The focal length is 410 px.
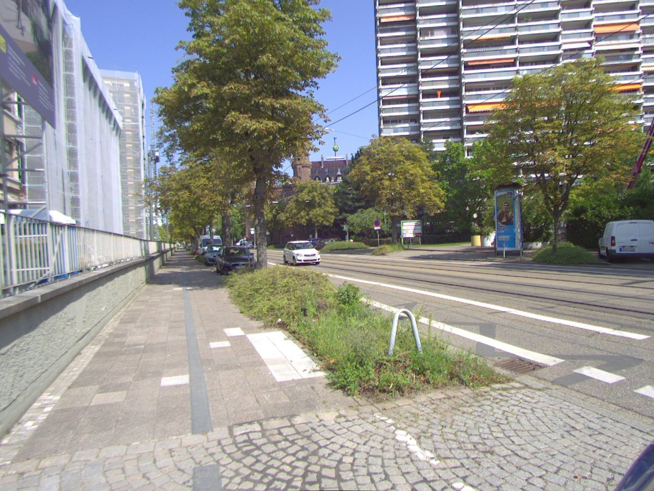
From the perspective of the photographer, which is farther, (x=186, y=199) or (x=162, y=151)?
(x=162, y=151)

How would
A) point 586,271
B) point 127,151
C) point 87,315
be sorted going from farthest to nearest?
point 127,151
point 586,271
point 87,315

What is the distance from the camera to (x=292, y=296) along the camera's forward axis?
7.88m

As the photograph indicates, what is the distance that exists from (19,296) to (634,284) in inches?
469

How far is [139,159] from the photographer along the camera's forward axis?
67774mm

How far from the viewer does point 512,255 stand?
72.5ft

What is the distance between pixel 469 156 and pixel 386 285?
116 ft

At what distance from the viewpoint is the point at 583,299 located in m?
8.20

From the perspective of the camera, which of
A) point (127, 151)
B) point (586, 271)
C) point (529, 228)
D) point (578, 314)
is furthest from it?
point (127, 151)

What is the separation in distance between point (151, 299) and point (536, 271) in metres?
12.2

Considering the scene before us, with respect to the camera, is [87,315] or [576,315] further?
[576,315]

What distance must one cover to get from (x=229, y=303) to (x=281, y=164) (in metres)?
5.76

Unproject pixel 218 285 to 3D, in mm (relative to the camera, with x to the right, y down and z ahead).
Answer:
(-3616, 1276, 13622)

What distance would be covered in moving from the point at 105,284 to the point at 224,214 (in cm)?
1905

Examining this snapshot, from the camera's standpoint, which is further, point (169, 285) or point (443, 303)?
point (169, 285)

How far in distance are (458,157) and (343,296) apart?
4293cm

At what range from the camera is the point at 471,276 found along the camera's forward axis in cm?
1336

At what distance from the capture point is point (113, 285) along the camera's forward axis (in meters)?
8.38

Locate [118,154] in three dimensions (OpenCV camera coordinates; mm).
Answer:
(-33605, -14036, 66179)

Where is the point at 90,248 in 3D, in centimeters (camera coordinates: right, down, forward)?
(-409, 5, 716)

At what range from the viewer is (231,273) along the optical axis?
538 inches

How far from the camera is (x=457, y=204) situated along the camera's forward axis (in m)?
45.1

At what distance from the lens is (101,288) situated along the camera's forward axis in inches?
282
